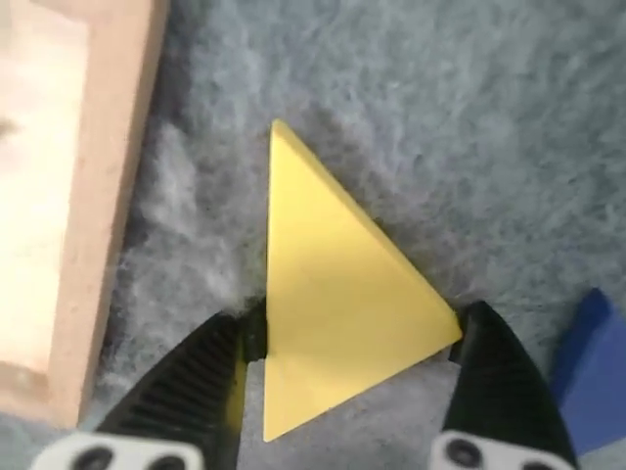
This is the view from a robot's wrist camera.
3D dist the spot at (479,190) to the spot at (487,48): 3.0 centimetres
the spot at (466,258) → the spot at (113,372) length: 10.6 centimetres
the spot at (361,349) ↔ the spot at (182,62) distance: 7.9 centimetres
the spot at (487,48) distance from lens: 8.8 centimetres
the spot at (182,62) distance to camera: 9.1 centimetres
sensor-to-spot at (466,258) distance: 11.0 centimetres
